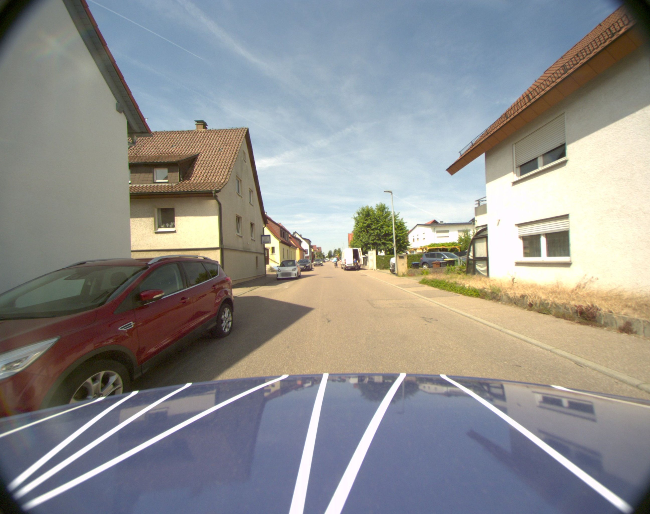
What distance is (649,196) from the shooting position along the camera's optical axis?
14.6ft

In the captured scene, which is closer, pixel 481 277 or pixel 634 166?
pixel 634 166

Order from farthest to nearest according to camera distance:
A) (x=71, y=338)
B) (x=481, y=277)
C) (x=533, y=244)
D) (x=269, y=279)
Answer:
(x=269, y=279) > (x=481, y=277) > (x=533, y=244) > (x=71, y=338)

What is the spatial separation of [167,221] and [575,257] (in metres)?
19.6

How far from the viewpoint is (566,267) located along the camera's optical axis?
19.8 feet

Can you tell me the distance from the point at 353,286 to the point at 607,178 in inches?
390

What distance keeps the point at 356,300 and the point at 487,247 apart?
627 cm

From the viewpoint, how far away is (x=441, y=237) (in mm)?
42654

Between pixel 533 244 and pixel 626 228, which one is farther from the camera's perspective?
pixel 533 244

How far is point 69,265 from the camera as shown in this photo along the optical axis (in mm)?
5143

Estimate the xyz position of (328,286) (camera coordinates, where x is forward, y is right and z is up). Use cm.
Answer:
(1295, 15, -155)

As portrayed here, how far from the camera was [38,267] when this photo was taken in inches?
180

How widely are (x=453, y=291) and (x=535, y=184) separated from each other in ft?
14.4

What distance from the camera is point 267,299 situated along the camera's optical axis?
9839 millimetres

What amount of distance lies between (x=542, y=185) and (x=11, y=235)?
1244 centimetres

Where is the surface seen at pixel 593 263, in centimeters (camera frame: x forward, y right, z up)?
(542, 635, -10)

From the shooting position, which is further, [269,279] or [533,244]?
[269,279]

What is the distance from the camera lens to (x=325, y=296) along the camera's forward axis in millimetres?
9899

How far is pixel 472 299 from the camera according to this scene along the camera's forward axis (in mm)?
7813

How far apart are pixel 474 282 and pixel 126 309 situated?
9.99m

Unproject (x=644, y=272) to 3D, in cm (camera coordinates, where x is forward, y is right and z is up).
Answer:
(456, 635, -25)

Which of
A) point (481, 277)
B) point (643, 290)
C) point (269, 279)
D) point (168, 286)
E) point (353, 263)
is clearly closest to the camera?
point (168, 286)

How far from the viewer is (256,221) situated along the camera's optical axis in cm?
1891
